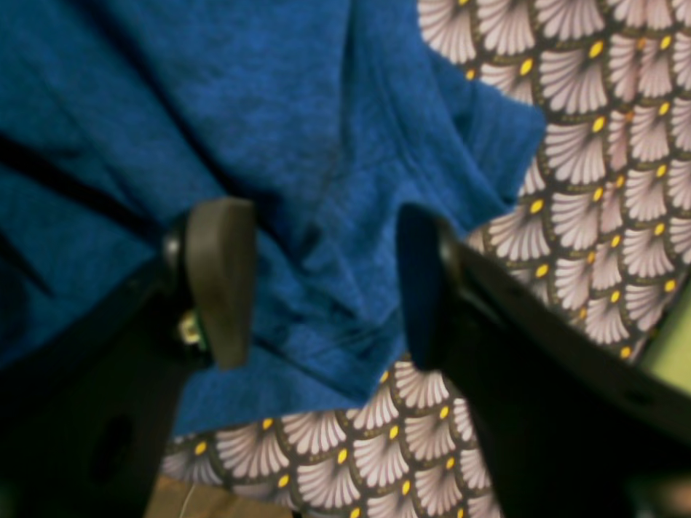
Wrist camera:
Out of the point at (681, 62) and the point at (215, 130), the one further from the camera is the point at (681, 62).
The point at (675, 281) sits 8.4 inches from the camera.
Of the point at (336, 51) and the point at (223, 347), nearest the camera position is the point at (223, 347).
